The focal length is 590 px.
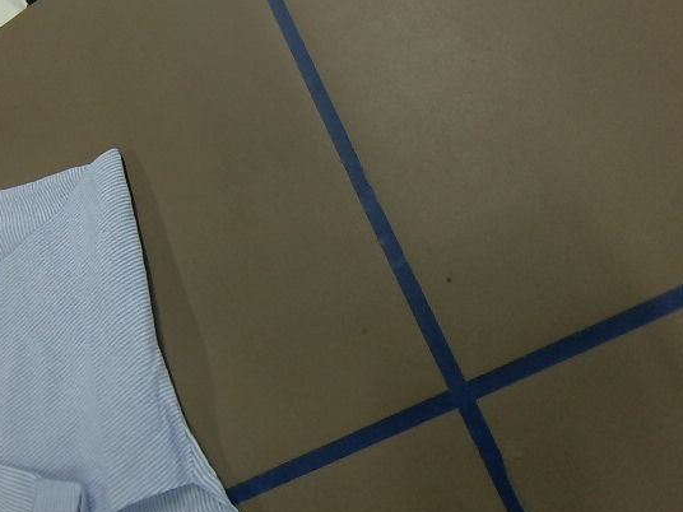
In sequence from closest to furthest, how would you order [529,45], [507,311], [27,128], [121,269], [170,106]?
[507,311]
[529,45]
[121,269]
[170,106]
[27,128]

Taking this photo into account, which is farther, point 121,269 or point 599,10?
point 121,269

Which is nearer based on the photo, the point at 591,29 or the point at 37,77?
the point at 591,29

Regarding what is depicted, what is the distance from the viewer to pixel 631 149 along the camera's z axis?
12.30 inches

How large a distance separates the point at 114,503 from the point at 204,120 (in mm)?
242

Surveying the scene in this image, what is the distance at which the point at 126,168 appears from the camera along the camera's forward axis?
399 millimetres

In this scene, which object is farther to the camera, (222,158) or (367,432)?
(222,158)

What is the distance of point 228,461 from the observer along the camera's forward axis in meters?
0.339

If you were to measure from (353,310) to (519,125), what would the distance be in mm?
139

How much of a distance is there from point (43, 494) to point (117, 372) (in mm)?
90

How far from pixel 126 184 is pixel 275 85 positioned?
121 millimetres

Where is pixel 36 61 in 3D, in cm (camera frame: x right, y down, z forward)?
(-23.5, -14.9, 44.1)

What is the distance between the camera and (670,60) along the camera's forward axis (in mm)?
316

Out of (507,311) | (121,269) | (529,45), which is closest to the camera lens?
(507,311)

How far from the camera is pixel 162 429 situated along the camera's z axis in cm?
34.3

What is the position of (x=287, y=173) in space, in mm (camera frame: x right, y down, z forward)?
(-34, -51, 365)

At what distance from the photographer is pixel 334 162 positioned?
0.358 meters

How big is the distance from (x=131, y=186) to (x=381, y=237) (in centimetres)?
17.8

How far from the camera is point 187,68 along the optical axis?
401 mm

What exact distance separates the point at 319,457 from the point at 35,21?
0.394 metres

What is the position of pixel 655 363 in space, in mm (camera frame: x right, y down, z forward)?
(151, 52, 290)

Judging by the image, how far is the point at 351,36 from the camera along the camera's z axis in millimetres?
371

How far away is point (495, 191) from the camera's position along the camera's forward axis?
32.7cm
